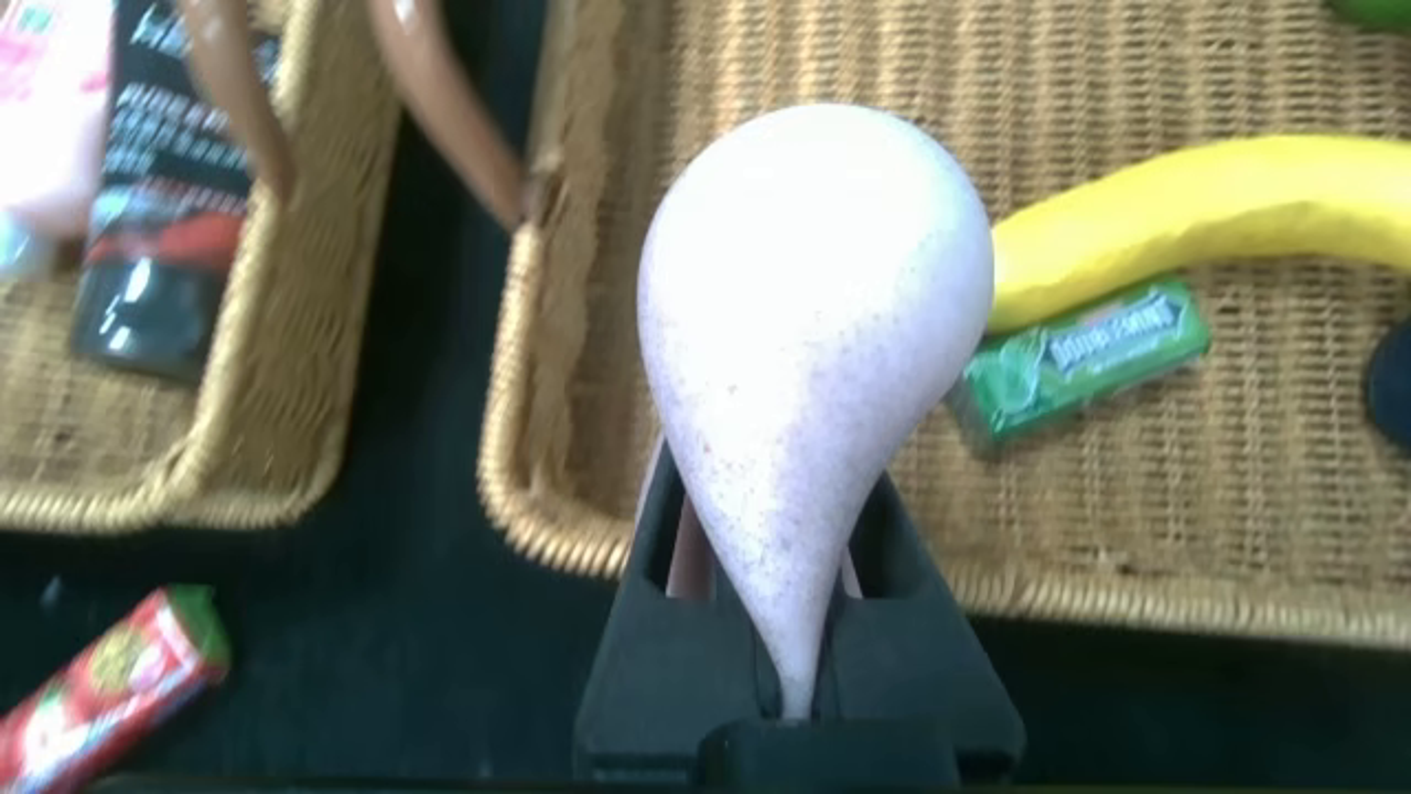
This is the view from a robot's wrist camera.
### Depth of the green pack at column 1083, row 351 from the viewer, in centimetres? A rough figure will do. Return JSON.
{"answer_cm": 23}

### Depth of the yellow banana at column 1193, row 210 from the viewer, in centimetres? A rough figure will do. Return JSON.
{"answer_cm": 22}

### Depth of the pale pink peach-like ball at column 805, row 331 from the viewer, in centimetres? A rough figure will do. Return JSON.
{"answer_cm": 8}

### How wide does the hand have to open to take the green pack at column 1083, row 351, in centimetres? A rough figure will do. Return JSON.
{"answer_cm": 3}

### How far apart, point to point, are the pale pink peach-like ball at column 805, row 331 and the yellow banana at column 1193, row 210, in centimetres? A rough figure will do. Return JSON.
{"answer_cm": 21}

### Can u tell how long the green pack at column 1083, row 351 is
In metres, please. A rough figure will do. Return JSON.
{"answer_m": 0.08}

